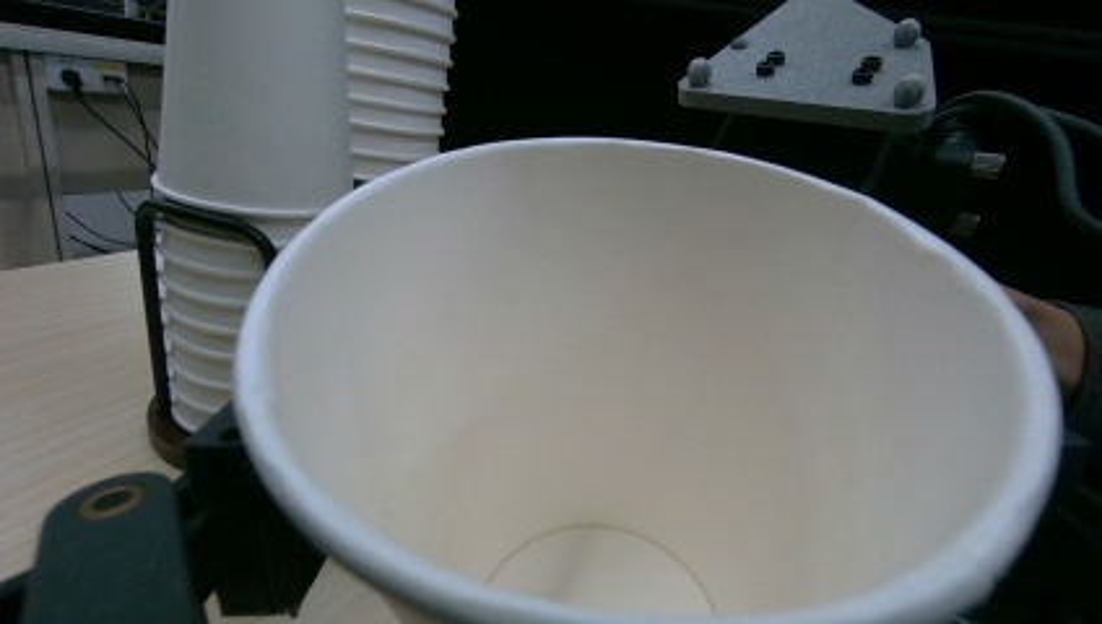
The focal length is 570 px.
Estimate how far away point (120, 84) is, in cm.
141.0
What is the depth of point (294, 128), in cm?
23.5
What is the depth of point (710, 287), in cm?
13.6
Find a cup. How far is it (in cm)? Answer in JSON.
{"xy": [651, 388], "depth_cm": 15.7}
